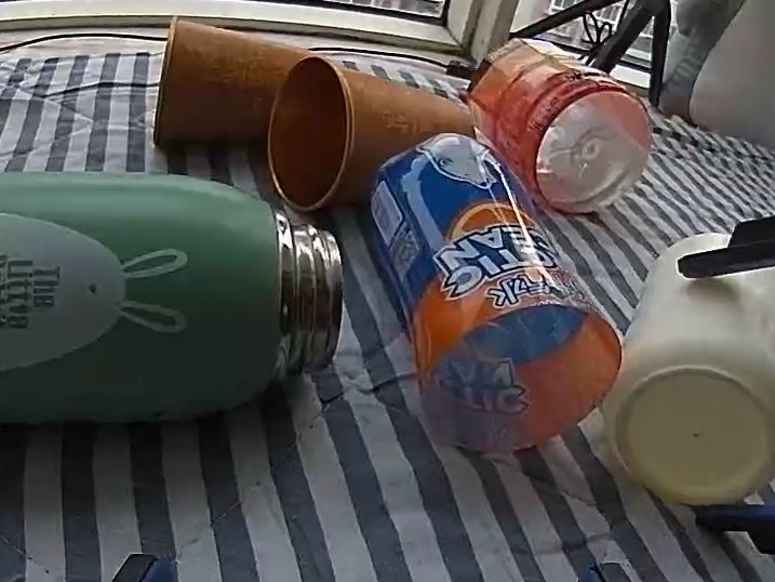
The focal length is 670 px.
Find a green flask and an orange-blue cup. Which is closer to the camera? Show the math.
Green flask: at (62, 299), depth ≈ 15.5 cm
Orange-blue cup: at (519, 357), depth ≈ 19.8 cm
Compare the depths: 15.5 < 19.8
Closer to the camera: green flask
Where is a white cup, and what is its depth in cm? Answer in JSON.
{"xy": [698, 411], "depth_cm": 19.8}
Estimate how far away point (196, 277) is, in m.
0.17
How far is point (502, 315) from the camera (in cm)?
18.7
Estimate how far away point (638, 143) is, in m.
0.35
